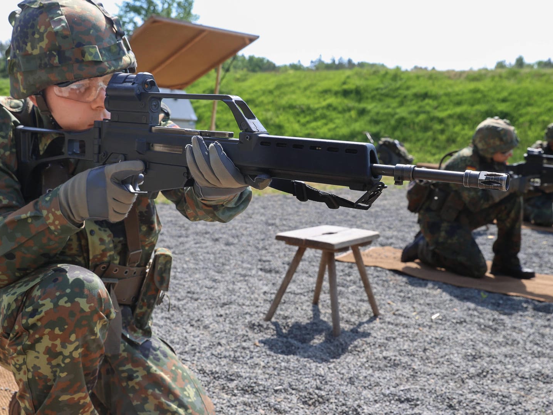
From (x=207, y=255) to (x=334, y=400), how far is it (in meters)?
3.43

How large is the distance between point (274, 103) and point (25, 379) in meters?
23.1

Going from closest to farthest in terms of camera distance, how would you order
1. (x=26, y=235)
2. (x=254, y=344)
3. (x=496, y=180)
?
(x=496, y=180) < (x=26, y=235) < (x=254, y=344)

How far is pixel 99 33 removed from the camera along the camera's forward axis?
2269 millimetres

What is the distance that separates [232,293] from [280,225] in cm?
337

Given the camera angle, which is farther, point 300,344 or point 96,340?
point 300,344

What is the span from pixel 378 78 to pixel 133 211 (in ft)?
80.0

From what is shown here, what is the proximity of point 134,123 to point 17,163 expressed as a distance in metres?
0.55

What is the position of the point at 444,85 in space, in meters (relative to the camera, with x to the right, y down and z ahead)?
(7.43, -5.41, 24.02)

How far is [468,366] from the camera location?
3.58 metres

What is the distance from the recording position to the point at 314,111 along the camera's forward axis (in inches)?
925

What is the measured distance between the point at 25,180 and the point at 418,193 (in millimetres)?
4515

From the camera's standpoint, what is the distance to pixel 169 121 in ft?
8.66

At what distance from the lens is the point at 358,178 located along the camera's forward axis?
5.80ft

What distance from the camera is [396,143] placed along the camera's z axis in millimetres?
12784

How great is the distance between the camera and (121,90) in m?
2.18

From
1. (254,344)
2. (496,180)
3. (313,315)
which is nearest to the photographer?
(496,180)

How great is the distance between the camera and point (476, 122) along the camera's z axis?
69.5 ft

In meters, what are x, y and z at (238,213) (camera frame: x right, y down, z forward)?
(-0.18, 0.03, 2.58)

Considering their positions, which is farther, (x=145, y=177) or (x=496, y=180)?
(x=145, y=177)

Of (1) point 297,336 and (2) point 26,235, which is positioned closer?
(2) point 26,235

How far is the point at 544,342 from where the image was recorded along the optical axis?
13.5ft

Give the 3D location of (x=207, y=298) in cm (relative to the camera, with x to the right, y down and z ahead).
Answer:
(-59, 79, 475)
